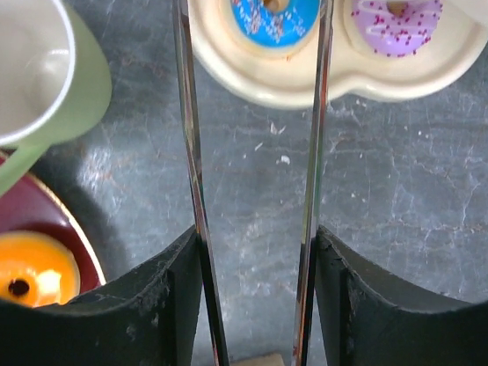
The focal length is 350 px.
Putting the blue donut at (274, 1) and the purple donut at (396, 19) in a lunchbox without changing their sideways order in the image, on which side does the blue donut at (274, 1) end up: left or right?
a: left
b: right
a

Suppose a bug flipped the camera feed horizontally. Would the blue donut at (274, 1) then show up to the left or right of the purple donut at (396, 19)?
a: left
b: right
b

